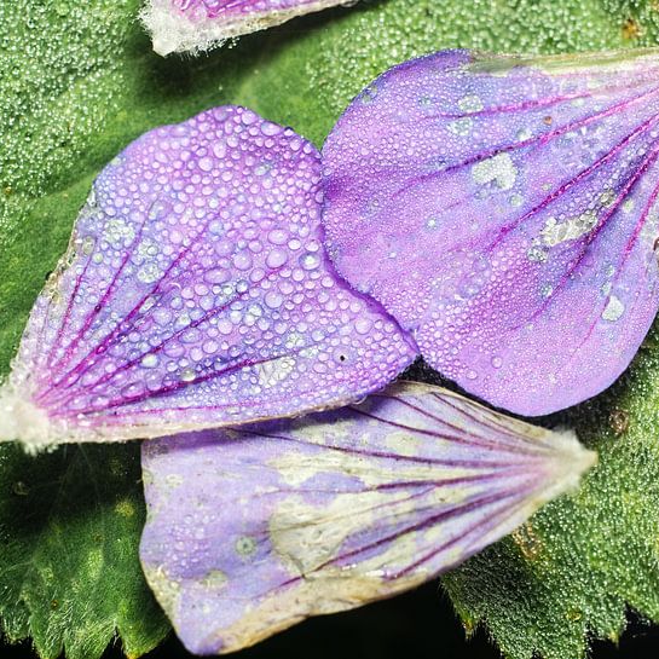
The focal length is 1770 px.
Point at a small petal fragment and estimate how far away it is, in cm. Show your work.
Position in the image: (336, 509)
Endpoints: (144, 560), (579, 444)
Size in the image = sqrt((579 - 144)**2 + (560 - 444)**2) = 450 px
Actual size ~ 1.6 cm
Depth = focal length * actual size / size in the image = 1770 * 1.6 / 450 = 6.3 cm
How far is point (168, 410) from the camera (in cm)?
6.3
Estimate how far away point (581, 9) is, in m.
0.07
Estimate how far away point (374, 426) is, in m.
0.06
